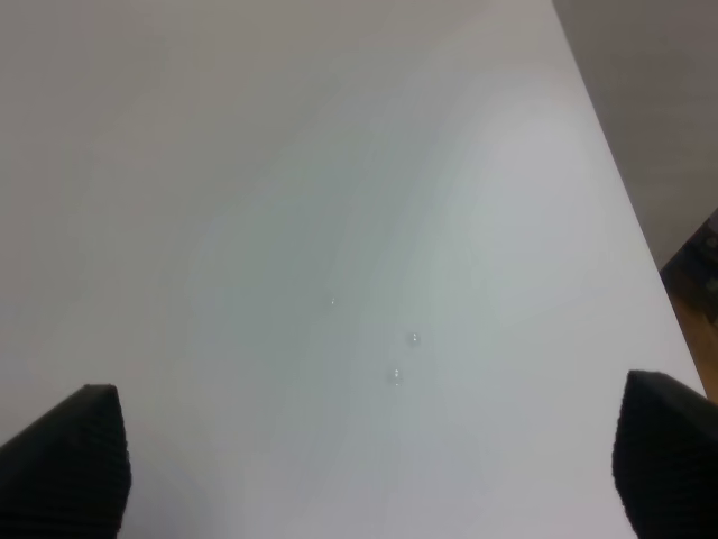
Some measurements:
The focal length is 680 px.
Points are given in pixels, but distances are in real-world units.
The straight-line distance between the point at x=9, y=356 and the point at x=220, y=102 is 22.0 centimeters.
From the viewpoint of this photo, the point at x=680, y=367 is 39.3 centimeters away.
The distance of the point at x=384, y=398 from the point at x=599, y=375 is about 12.4 centimeters.
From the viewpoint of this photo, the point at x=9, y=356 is 33.5 centimeters away.
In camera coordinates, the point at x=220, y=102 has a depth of 47.0 centimeters.
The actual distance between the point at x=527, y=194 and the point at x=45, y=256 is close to 29.9 centimeters.
